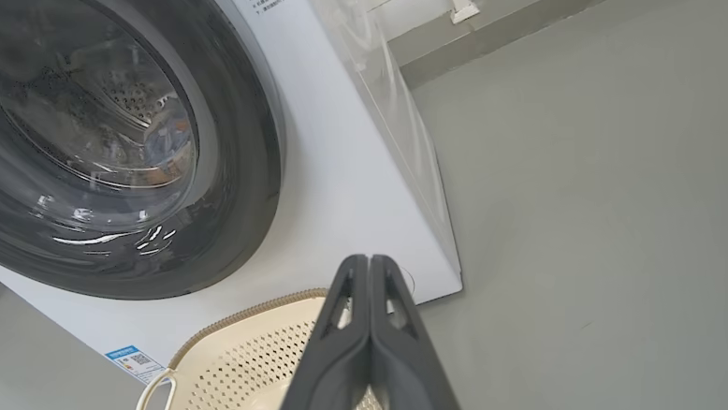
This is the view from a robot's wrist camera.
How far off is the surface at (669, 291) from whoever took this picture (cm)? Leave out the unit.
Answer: 47.5
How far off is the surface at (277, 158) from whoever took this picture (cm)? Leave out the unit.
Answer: 42.9
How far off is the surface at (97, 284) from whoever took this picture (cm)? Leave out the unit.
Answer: 55.8
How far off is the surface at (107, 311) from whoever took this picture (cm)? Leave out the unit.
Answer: 63.5
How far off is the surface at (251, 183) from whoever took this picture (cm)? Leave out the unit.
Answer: 43.4
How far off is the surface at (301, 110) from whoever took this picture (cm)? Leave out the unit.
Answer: 44.8
